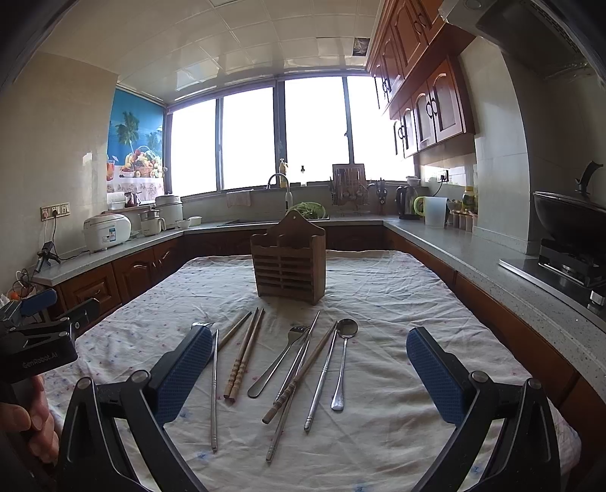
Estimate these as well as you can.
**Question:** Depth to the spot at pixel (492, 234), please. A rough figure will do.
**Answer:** 0.7 m

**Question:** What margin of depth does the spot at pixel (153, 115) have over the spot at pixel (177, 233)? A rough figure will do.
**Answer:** 0.3 m

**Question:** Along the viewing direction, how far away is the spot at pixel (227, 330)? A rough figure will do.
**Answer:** 0.4 m

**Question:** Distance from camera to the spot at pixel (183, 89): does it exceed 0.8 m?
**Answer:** yes

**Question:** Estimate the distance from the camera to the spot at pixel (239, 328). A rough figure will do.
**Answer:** 0.4 m

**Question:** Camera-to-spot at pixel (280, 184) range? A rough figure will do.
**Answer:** 2.0 m

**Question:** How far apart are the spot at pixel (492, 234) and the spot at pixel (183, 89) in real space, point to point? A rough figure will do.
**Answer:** 2.9 m

